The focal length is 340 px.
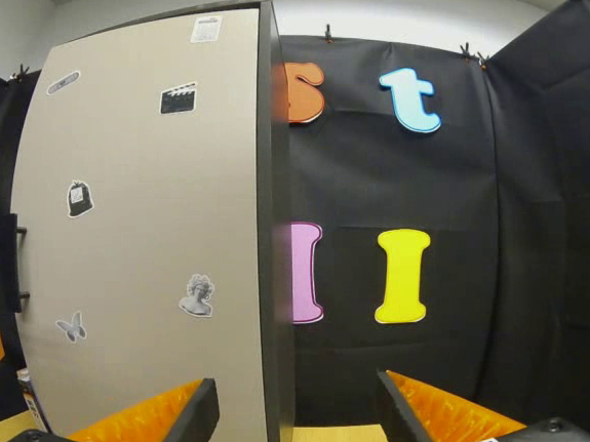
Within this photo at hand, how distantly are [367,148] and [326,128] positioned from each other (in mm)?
102

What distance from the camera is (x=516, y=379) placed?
51.5 centimetres

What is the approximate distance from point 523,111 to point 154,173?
2.415 ft

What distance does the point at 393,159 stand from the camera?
0.69 m

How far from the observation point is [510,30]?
0.81 m

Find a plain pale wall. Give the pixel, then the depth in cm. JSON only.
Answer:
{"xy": [408, 3], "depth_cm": 83.4}

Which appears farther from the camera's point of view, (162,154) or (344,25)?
(344,25)

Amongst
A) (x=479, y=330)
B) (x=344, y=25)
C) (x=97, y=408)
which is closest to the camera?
(x=97, y=408)

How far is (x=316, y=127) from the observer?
2.302 ft

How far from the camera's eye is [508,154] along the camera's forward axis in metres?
0.64

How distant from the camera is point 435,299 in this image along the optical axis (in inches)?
25.58

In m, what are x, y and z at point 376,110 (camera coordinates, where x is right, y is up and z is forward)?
(0.186, 0.289, 0.705)

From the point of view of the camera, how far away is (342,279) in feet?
2.19

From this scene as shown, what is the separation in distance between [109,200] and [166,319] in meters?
0.13

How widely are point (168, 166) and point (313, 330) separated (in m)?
0.52

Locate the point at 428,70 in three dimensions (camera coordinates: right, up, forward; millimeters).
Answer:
(349, 448, 733)

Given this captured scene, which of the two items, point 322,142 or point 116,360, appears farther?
point 322,142

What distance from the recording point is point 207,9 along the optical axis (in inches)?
11.43
